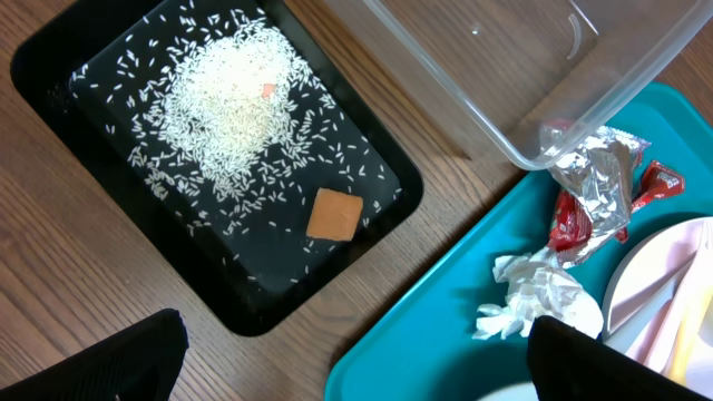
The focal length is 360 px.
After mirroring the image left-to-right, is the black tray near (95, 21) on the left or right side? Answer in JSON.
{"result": "right"}
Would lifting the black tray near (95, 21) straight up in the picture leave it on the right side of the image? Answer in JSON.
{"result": "no"}
